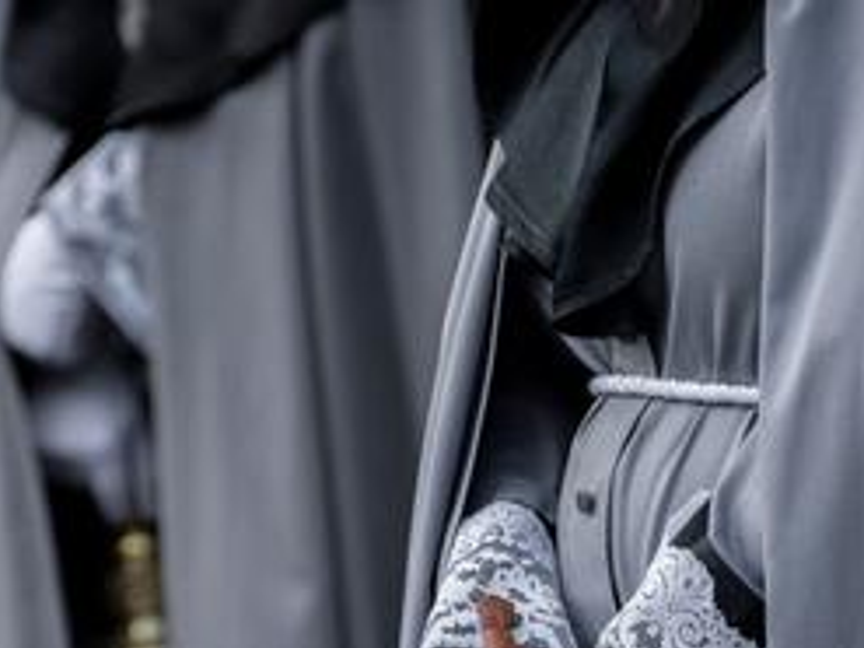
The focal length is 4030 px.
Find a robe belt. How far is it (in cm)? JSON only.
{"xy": [676, 390], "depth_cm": 182.3}
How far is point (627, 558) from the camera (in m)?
1.837
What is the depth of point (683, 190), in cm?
179.7
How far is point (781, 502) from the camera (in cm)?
167.4
